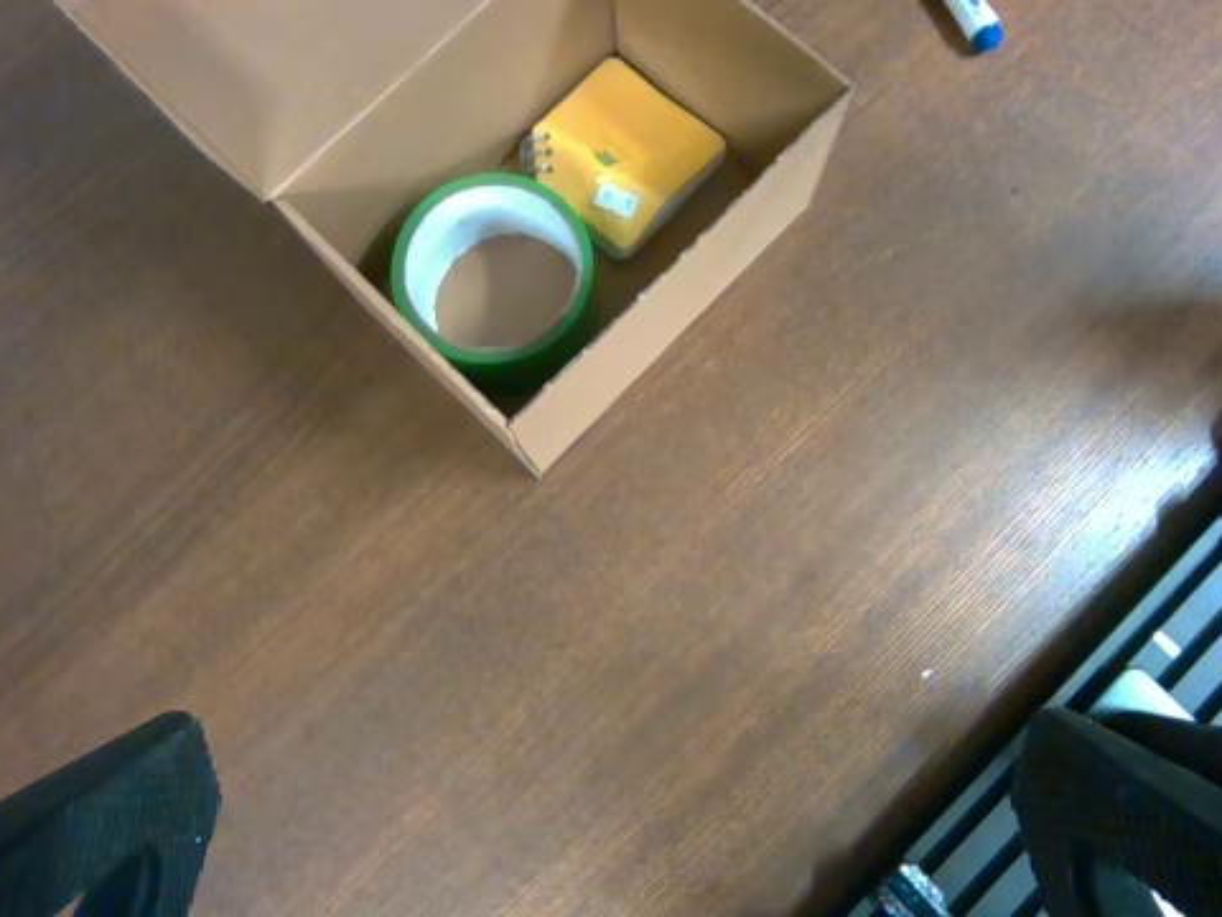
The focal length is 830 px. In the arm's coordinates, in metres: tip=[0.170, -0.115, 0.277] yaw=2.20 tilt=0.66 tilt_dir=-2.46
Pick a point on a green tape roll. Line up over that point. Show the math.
Green tape roll: at (479, 207)
Spot straight below the gripper: (645, 658)
Gap right in the picture ~ -0.079 m
Gap up in the picture ~ 0.203 m
Picture right, in the arm's axes = (cos(yaw), sin(yaw)) = (cos(2.20), sin(2.20)) = (-0.589, 0.808)
Picture up, in the arm's axes = (-sin(yaw), cos(yaw)) = (-0.808, -0.589)
Move = gap right * picture right + gap up * picture up = -0.079 * (-0.589, 0.808) + 0.203 * (-0.808, -0.589) = (-0.117, -0.183) m
Target = tip + move = (0.170, -0.115) + (-0.117, -0.183) = (0.053, -0.298) m
Length of the move = sqrt((-0.117)**2 + (-0.183)**2) = 0.217 m
Lined up to begin with (within 0.02 m)? 0.217 >= 0.02, so no
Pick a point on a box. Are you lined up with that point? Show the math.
Box: at (355, 100)
Spot straight below the gripper: (645, 658)
Gap right in the picture ~ -0.117 m
Gap up in the picture ~ 0.218 m
Picture right, in the arm's axes = (cos(yaw), sin(yaw)) = (cos(2.20), sin(2.20)) = (-0.589, 0.808)
Picture up, in the arm's axes = (-sin(yaw), cos(yaw)) = (-0.808, -0.589)
Move = gap right * picture right + gap up * picture up = -0.117 * (-0.589, 0.808) + 0.218 * (-0.808, -0.589) = (-0.107, -0.223) m
Target = tip + move = (0.170, -0.115) + (-0.107, -0.223) = (0.063, -0.338) m
Length of the move = sqrt((-0.107)**2 + (-0.223)**2) = 0.247 m
Lined up (within 0.02 m)? 0.247 >= 0.02, so no
